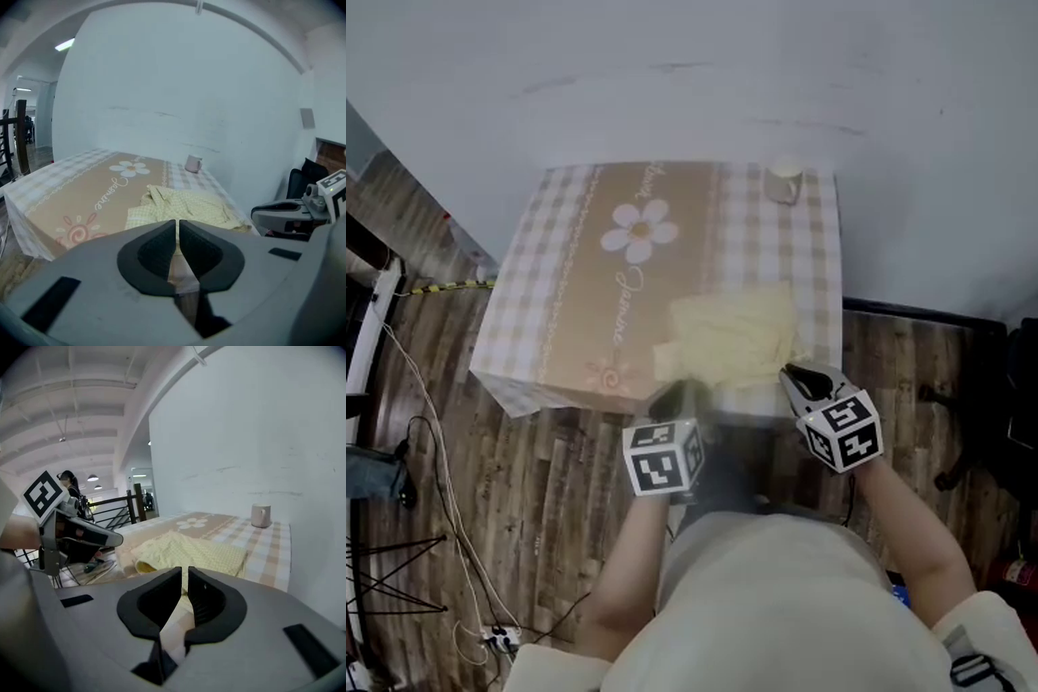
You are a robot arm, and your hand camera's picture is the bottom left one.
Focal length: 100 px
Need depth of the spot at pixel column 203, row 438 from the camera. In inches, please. 22.4 inches
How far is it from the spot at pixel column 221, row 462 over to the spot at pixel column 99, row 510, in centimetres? 318.4 centimetres
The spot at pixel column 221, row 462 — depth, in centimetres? 52.5 centimetres
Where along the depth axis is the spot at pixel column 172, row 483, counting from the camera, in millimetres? 999 millimetres
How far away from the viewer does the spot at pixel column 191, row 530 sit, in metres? 0.448 metres
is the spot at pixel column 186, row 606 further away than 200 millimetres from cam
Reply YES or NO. NO
